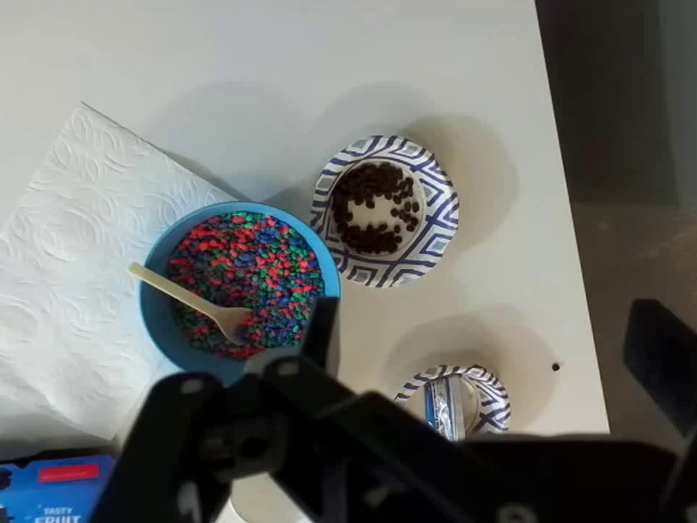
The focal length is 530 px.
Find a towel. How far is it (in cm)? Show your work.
Position in the image: (58, 276)
Opposite edges: (24, 404), (172, 160)
Size in the image = √((172 - 24)² + (404 - 160)²) = 285 px
Actual size ≈ 28.2 cm
Distance = focal length × actual size / size in the image = 530 × 28.2 / 285 = 52.4 cm
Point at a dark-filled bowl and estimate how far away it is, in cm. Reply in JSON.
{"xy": [437, 236], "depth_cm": 54.6}
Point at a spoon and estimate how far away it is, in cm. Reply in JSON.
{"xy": [182, 294], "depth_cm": 47.0}
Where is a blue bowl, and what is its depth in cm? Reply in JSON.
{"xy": [166, 333], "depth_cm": 48.4}
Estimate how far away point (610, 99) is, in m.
1.089
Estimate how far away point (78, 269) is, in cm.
50.2
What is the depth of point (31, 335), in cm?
50.7
